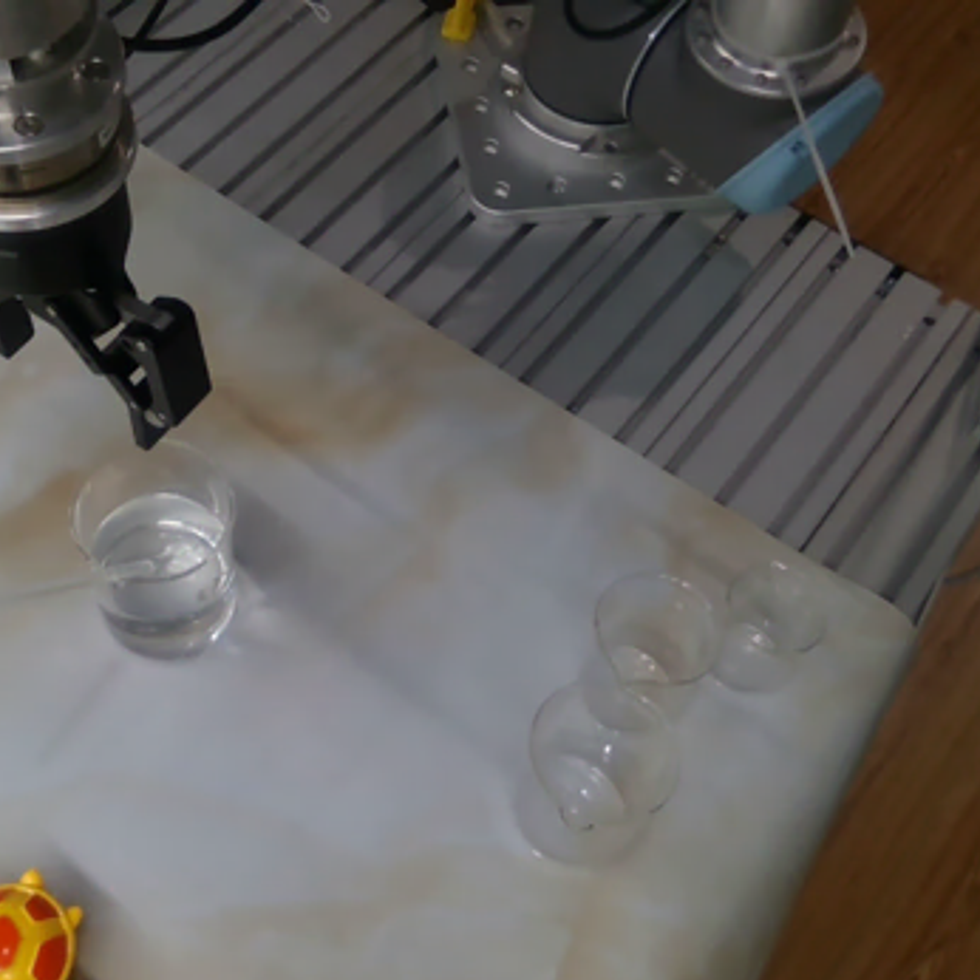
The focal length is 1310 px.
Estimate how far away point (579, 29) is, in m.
0.928
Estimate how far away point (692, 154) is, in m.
0.908
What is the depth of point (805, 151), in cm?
85.1
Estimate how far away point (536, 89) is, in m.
1.001
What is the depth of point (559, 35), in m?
0.946
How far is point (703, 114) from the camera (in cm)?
87.4
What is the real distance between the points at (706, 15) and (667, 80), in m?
0.062
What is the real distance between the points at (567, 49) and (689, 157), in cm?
12.2
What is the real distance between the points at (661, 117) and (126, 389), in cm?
50.7
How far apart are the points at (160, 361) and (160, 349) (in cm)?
0.6
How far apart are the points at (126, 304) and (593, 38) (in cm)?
52.5
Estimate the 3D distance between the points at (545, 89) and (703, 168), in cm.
15.1
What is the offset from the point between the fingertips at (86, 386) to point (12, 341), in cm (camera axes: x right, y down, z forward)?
-3.8, -2.3, 0.5
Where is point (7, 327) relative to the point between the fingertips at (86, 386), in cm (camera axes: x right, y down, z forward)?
-3.8, -2.9, -0.6
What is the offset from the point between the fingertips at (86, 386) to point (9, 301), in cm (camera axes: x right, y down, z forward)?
-3.4, -4.0, -1.5
